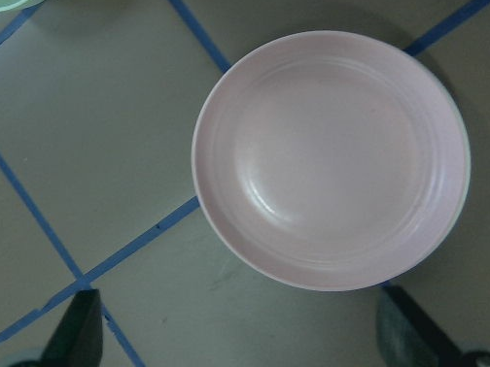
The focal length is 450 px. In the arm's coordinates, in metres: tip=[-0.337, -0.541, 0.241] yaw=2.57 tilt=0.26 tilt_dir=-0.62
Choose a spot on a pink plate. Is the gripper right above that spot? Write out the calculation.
Pink plate: pixel (331, 155)
Going straight down, the gripper lands at: (284, 180)
Offset right in the picture ≈ 0.036 m
Offset up in the picture ≈ 0.022 m
Picture right, in the arm's axes = (cos(yaw), sin(yaw)) = (cos(2.57), sin(2.57)) = (-0.841, 0.541)
Picture up, in the arm's axes = (-sin(yaw), cos(yaw)) = (-0.541, -0.841)
Move = offset right · picture right + offset up · picture up = 0.036 · (-0.841, 0.541) + 0.022 · (-0.541, -0.841) = (-0.042, 0.001) m
New position = tip + move = (-0.337, -0.541) + (-0.042, 0.001) = (-0.379, -0.540) m
Length of the move = √((-0.042)² + 0.001²) = 0.042 m
Lined up (within 0.02 m)? 0.042 ≥ 0.02, so no
